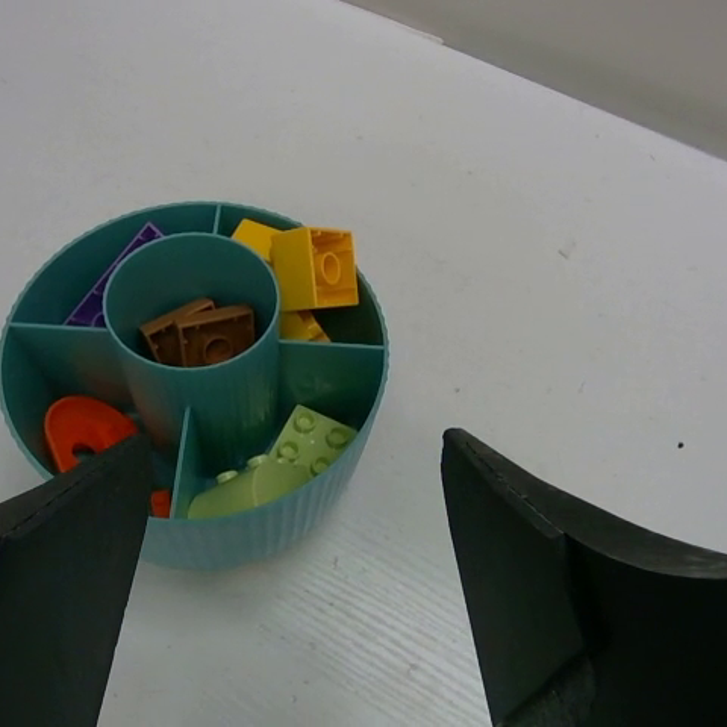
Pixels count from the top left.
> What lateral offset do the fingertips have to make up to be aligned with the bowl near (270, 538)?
In the left-right direction, the bowl near (270, 538) is displaced from the claw by 1.3 cm to the left.
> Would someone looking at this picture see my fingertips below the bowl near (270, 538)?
No.
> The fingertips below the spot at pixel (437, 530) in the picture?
No.
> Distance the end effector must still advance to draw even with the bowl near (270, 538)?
Projected onto the approach axis, the distance from the fingertips to the bowl near (270, 538) comes to 1.6 cm.
